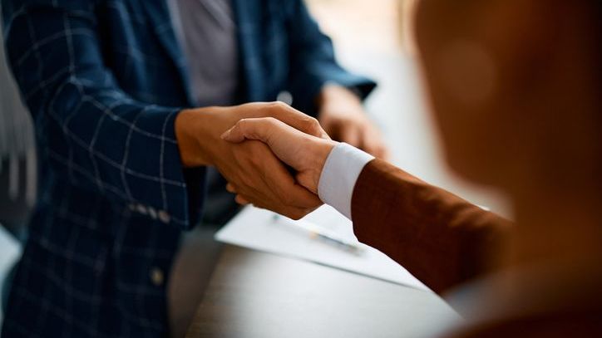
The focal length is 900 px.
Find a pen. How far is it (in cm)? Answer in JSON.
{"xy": [323, 235], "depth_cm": 116.5}
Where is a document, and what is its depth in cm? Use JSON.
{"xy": [313, 242], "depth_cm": 116.2}
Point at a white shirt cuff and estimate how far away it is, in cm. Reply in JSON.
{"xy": [342, 176], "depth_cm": 102.6}
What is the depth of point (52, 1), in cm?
129.9
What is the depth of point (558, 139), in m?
0.805
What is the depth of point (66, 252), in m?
1.434
